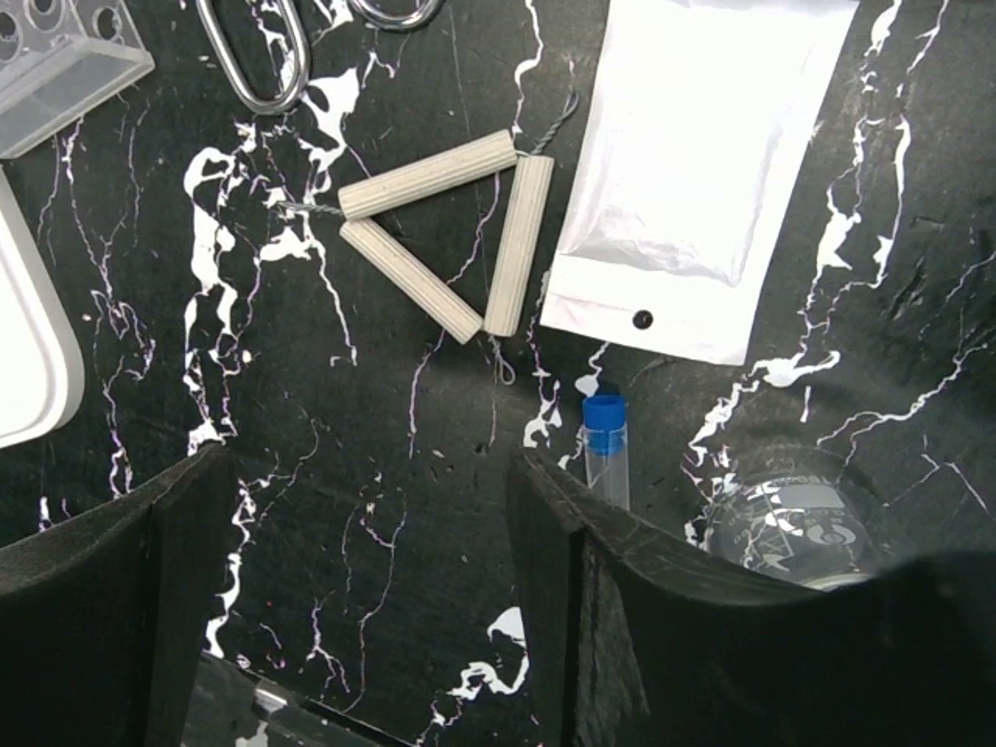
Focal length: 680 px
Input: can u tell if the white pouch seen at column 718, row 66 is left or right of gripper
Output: Right
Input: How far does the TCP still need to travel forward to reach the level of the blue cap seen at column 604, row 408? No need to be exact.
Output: 4 centimeters
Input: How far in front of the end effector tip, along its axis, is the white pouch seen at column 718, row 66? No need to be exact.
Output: 10 centimeters
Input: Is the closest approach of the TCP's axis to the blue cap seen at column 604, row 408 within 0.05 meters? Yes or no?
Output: No
